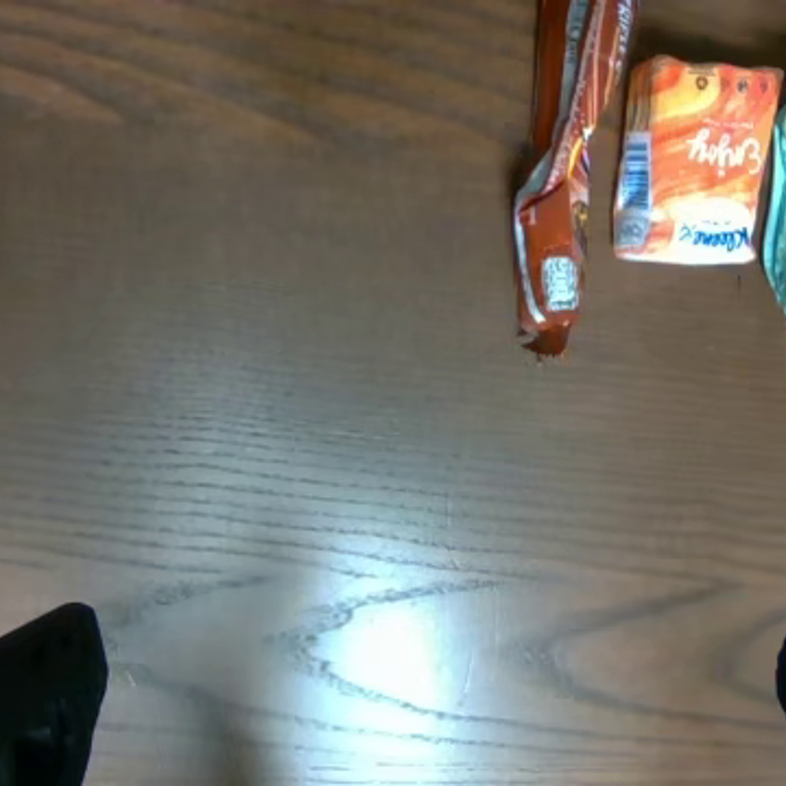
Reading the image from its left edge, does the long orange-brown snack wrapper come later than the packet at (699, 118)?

no

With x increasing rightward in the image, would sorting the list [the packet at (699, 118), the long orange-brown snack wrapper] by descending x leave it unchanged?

yes

